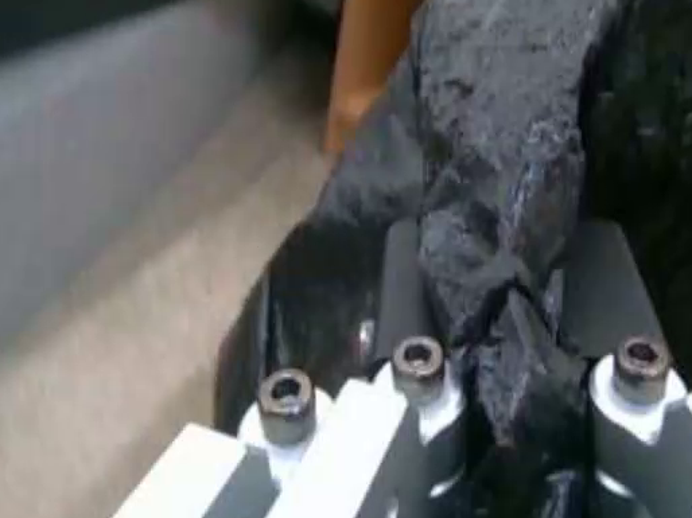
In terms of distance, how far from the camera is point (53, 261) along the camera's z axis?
24.69 inches

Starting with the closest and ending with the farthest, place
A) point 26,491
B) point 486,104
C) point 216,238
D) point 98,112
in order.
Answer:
1. point 486,104
2. point 26,491
3. point 98,112
4. point 216,238

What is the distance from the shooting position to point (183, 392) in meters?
0.611

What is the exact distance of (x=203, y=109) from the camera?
33.76 inches

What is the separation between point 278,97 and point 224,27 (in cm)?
18.3

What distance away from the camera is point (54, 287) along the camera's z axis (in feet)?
2.108

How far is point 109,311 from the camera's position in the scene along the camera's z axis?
661 mm

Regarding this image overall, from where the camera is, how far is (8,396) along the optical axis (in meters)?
0.577

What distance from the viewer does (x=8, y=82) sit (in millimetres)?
531

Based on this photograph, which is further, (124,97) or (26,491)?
(124,97)

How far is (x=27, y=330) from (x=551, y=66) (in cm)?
59.6

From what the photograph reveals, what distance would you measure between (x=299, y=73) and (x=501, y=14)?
3.251 feet

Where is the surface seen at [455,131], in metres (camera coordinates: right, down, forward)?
(0.021, -0.018, 0.122)

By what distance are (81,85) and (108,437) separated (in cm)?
22.5

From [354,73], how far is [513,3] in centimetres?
79.5

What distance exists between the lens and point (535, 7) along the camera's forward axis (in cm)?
13.1

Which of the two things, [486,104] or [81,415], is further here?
[81,415]

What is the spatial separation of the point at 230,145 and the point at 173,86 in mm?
154

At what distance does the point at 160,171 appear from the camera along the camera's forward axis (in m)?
0.779

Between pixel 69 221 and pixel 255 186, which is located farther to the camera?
pixel 255 186

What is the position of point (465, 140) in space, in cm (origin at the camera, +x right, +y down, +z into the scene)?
(2.2, -1.6, 12.0)

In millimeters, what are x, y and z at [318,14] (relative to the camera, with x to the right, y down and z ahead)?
(-51, -352, 1260)

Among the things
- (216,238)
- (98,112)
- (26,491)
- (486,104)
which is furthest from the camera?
(216,238)
